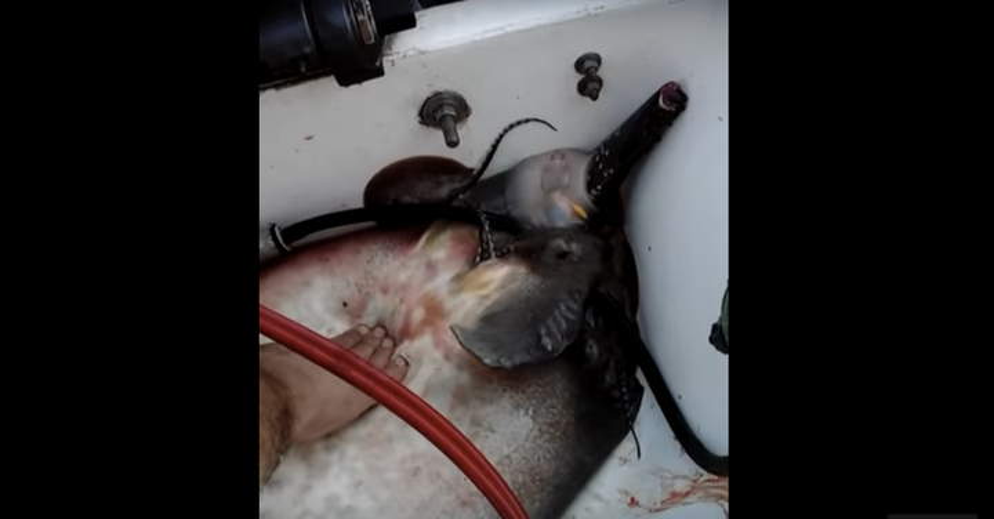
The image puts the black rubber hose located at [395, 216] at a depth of 2.20m.
